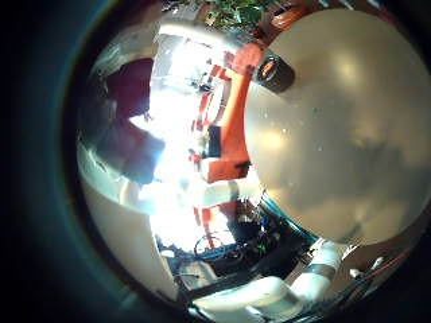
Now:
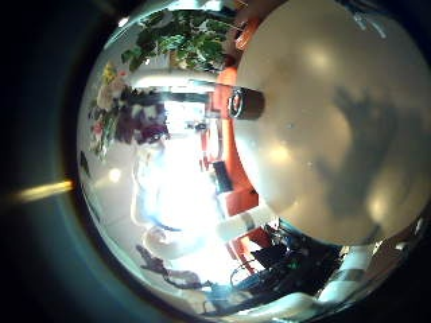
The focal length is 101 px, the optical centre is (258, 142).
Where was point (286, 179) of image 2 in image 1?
[289, 158]
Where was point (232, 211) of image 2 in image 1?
[212, 179]
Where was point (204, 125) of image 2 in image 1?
[208, 88]
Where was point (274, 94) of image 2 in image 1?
[304, 77]
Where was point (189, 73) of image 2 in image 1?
[215, 31]
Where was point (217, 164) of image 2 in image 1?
[212, 128]
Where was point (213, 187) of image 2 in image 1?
[200, 150]
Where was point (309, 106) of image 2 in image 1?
[337, 100]
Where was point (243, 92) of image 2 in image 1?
[279, 61]
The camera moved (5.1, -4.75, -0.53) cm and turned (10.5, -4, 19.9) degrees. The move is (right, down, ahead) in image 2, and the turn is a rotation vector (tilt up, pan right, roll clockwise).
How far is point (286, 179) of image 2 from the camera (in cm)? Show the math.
Same point in image 1: (289, 158)
Lens distortion: small
With the camera's turn undone = (289, 158) rotated by (-10.5, 4, -19.9) degrees = (305, 164)
Shift in x = 305 - 286 = 19 px
Pixels from centre = 305 - 258 = 47 px
Depth = (focal length × move right - pixels from centre × move ahead) / shift = (101 × 5.1 - 47 × (-0.53)) / 19 = (515.1 - (-24.91)) / 19 = 540.01 / 19 = 28.4 cm
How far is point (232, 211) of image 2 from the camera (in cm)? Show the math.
Same point in image 1: (212, 179)
Lens distortion: too large to triangulate
Depth by eye ≈ 133.7 cm
